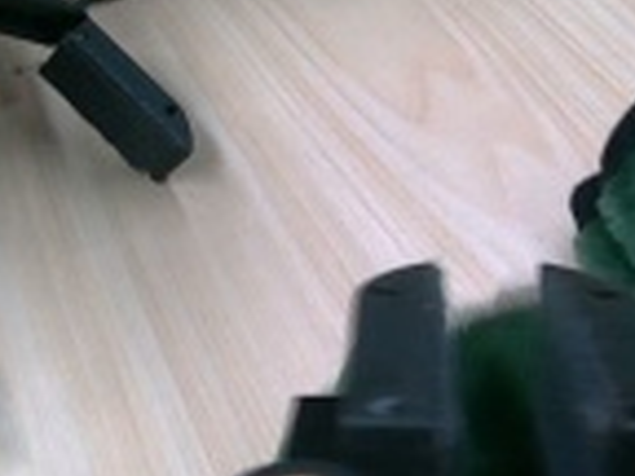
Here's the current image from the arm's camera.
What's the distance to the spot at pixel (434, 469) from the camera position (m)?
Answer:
0.07
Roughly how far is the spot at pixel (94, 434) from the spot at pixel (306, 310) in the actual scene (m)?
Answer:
0.05
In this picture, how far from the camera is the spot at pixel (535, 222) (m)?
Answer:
0.23
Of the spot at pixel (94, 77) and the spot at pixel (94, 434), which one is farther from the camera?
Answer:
spot at pixel (94, 77)
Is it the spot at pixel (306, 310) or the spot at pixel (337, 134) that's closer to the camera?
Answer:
spot at pixel (306, 310)
